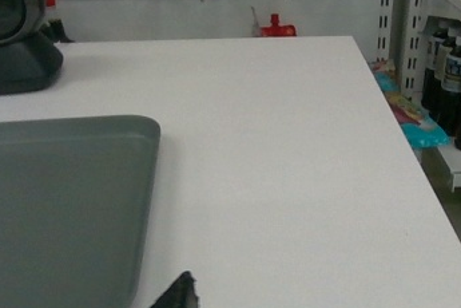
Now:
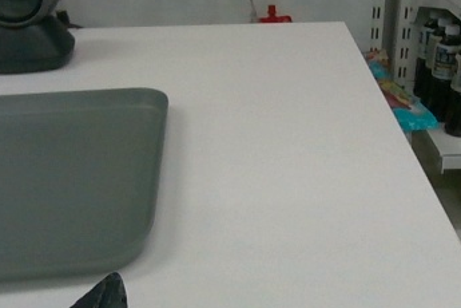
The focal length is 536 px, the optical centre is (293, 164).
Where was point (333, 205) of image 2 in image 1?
[346, 260]
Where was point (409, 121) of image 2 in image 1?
[419, 138]
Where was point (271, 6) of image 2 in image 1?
[274, 14]
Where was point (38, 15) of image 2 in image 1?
[21, 31]
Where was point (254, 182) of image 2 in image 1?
[256, 230]
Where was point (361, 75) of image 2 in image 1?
[372, 98]
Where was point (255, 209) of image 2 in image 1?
[257, 265]
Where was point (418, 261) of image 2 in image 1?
out of view
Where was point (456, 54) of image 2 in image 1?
out of view
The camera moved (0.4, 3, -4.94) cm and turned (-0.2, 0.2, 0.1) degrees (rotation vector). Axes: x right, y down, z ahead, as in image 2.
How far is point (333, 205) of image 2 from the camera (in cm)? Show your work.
Same point in image 1: (346, 260)
Lens distortion: small
Corrected for the turn = (346, 260) rotated by (0.2, -0.2, -0.1) degrees = (344, 258)
Disparity in y = 258 − 205 = 53 px
Pixels from centre = 258 − 164 = 94 px
Depth = (focal length × move down − pixels from centre × move ahead) / disparity = (536 × 3 − 94 × (-4.94)) / 53 = (1608 − (-464.36)) / 53 = 2072.36 / 53 = 39.1 cm
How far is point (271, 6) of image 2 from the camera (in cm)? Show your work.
Same point in image 1: (274, 14)
Lens distortion: small
Corrected for the turn = (274, 14) rotated by (0.2, -0.2, -0.1) degrees = (272, 12)
Disparity in y = 12 − 6 = 6 px, too small to triangulate
Depth by eye ≈ 123.9 cm
